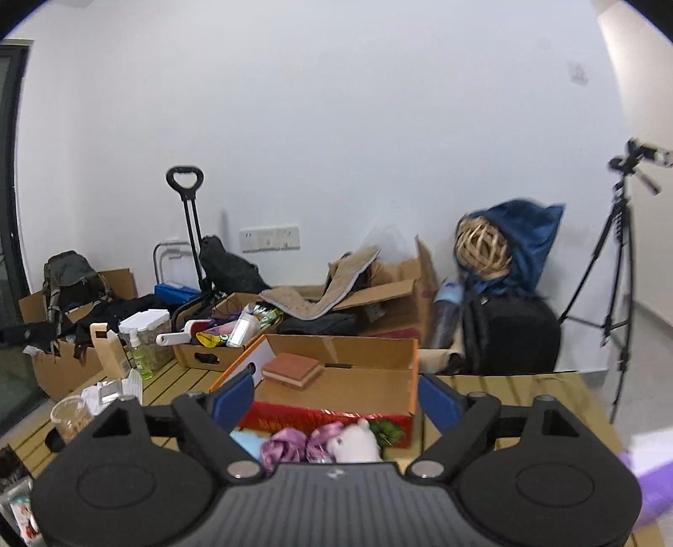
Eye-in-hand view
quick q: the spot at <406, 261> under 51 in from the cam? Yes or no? Yes
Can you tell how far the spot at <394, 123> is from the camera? 36.9 in
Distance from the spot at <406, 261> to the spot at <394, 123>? 19.2 in
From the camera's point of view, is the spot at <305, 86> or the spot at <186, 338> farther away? The spot at <305, 86>
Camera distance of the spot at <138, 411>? 2.8 in
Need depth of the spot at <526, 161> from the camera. 34.3 in
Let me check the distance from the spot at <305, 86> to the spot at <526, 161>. 33.1 in
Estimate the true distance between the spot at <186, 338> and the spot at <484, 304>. 30.5 in
